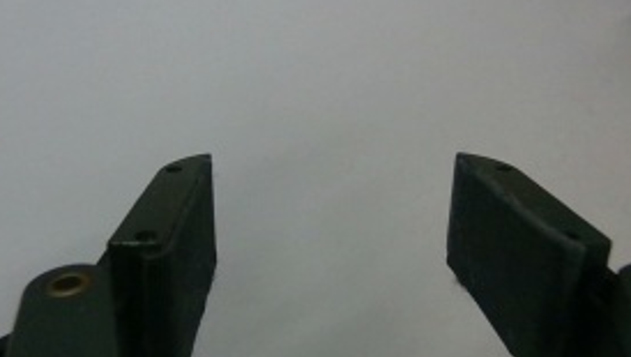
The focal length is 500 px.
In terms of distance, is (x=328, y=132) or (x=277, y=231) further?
(x=328, y=132)

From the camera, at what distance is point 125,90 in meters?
0.215

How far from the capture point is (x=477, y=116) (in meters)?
0.216

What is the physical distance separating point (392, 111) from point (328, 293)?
87mm

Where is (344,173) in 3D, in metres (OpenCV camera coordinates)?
(0.011, -0.002, 0.195)

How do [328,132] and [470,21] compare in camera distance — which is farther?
[470,21]

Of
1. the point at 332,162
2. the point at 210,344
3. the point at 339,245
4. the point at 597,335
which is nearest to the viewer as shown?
the point at 597,335

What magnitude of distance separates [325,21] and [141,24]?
92 millimetres

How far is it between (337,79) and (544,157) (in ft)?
0.302

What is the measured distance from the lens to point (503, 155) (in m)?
0.203

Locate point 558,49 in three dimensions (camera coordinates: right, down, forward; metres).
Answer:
(0.117, -0.063, 0.244)

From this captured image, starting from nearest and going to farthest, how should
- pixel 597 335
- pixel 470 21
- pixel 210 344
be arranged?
pixel 597 335
pixel 210 344
pixel 470 21

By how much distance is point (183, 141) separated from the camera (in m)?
0.200

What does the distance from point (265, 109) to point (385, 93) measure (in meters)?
0.053

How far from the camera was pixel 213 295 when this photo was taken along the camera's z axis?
0.163 meters

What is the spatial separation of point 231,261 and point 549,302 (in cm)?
11.4

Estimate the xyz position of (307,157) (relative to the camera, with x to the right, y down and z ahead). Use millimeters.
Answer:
(-3, -8, 198)

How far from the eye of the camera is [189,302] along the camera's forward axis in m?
0.082

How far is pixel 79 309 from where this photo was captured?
62 millimetres

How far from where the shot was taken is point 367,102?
218mm

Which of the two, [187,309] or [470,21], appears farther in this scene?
[470,21]

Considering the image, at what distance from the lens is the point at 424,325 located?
0.528 feet
